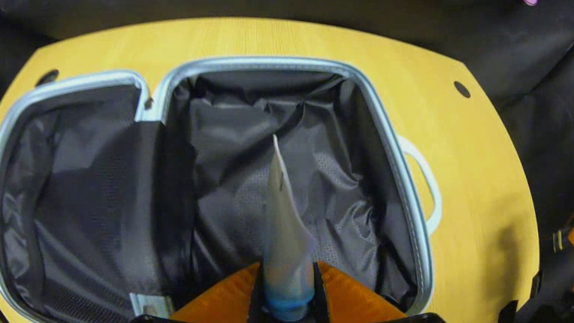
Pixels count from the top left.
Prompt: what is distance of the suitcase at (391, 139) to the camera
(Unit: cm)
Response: Approx. 21.8cm

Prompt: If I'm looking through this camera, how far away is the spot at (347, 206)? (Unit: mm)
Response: Approx. 241mm

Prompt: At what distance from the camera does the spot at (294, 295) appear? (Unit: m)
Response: Approx. 0.105m

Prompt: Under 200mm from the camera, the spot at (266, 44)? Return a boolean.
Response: False

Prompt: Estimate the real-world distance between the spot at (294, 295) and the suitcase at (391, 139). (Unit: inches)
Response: Approx. 7.2in

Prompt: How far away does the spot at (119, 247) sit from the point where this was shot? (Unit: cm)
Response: Approx. 14.5cm

